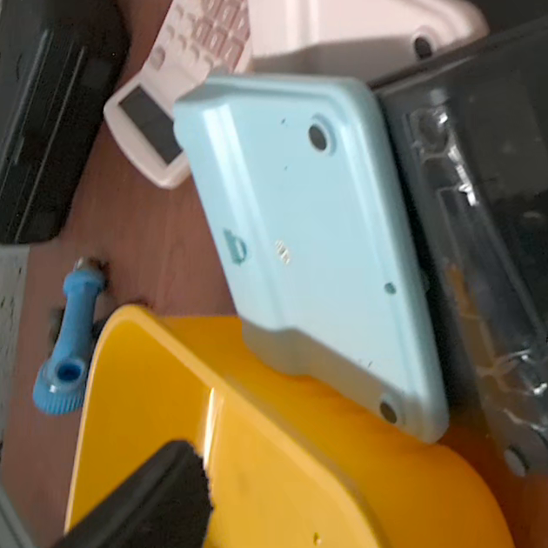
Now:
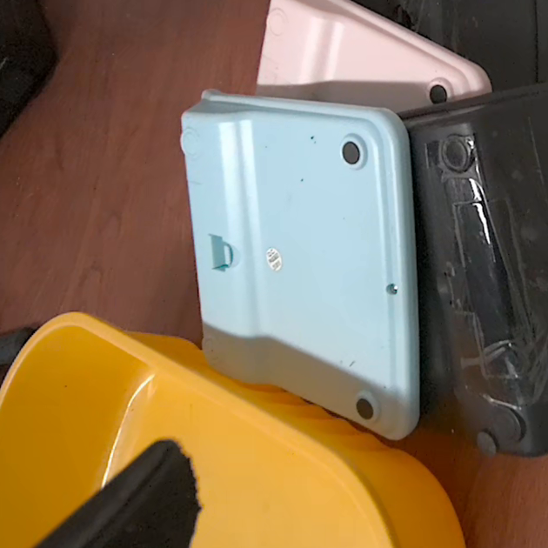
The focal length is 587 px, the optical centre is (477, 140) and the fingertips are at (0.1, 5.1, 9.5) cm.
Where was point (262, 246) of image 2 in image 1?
[268, 238]
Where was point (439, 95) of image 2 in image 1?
[424, 49]
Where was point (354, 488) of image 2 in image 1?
[349, 507]
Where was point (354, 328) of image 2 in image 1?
[365, 326]
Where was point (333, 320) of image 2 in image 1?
[345, 317]
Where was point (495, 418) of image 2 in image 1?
[520, 436]
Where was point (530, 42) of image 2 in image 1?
out of view
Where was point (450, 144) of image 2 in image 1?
[421, 118]
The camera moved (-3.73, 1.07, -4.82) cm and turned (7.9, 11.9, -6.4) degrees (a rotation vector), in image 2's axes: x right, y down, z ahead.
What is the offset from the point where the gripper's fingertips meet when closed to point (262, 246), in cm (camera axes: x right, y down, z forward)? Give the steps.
Match in image 1: (268, 238)
Lens distortion: small
With the camera's turn undone = (268, 238) rotated by (-7.9, -11.9, 6.4) degrees = (91, 304)
Disparity in x = 91 - 262 = -171 px
Pixels from centre = 91 - 477 = -386 px
Depth = (focal length * move right - pixels from centre * move ahead) / disparity = (587 * (-3.73) - (-386) * (-4.82)) / (-171) = (-2189.51 - 1860.52) / (-171) = -4050.03 / (-171) = 23.7 cm
Right of the camera: about -8.7 cm
Down from the camera: about 4.0 cm
From the fingertips = (right, down, depth) - fingertips = (-8.7, 4.0, 23.7) - (0.1, 5.1, 9.5) = (-8.8, -1.1, 14.2) cm
Is that point where the fingertips would close? no
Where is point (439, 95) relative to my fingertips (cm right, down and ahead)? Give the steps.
Match in image 1: (424, 49)
Lens distortion: small
With the camera's turn undone = (424, 49) rotated by (-7.9, -11.9, 6.4) degrees = (305, 116)
Disparity in x = 305 - 439 = -134 px
Pixels from centre = 305 - 477 = -172 px
Depth = (focal length * move right - pixels from centre * move ahead) / disparity = (587 * (-3.73) - (-172) * (-4.82)) / (-134) = (-2189.51 - 829.04) / (-134) = -3018.55 / (-134) = 22.5 cm
Right of the camera = (x - centre x) * depth / focal length = (439 - 477) * 22.5 / 587 = -1.5 cm
Down from the camera = (y - centre y) * depth / focal length = (95 - 140) * 22.5 / 587 = -1.7 cm
From the fingertips = (right, down, depth) - fingertips = (-1.5, -1.7, 22.5) - (0.1, 5.1, 9.5) = (-1.6, -6.8, 13.0) cm
Is that point where the fingertips would close? no
